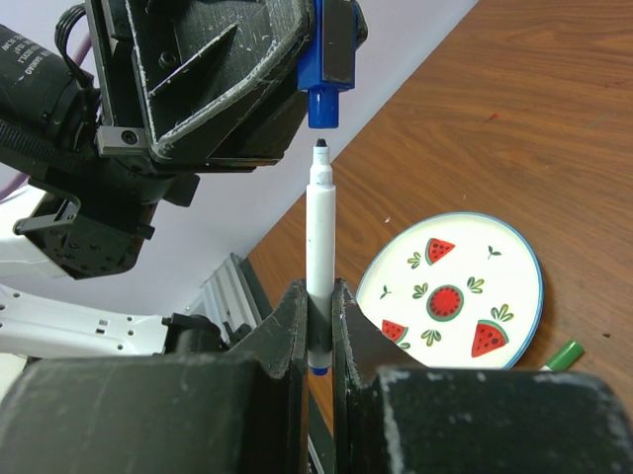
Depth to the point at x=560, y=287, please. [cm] 34.5cm
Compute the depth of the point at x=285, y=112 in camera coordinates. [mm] 140mm
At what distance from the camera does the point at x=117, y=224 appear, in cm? 25.0cm
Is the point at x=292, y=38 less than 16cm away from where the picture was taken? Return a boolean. True
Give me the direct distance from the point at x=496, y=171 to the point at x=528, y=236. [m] 0.104m
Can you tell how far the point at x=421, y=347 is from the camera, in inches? 15.5in
